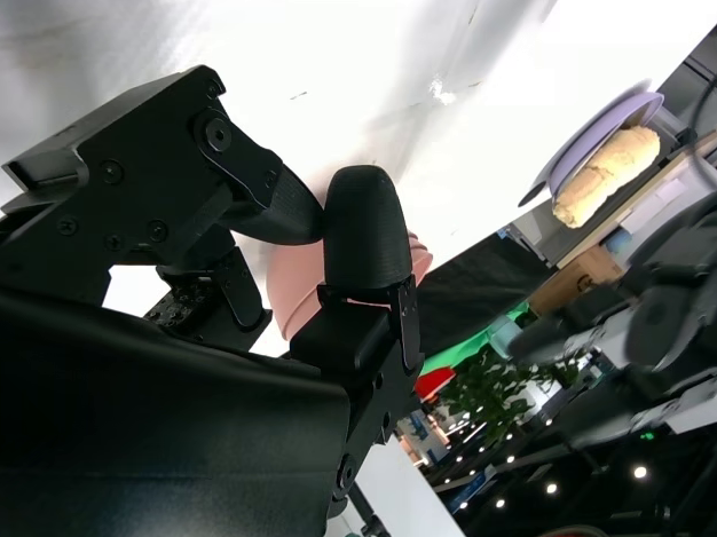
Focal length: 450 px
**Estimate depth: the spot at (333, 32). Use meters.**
0.206 meters.

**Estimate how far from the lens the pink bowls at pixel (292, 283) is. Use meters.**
0.304 meters.

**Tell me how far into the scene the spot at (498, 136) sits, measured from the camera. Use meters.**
0.455 meters.

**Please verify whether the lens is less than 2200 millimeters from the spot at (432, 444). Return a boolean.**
False

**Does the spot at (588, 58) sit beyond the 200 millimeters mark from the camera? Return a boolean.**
True

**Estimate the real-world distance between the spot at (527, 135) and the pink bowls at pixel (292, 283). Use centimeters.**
34.8 centimeters.

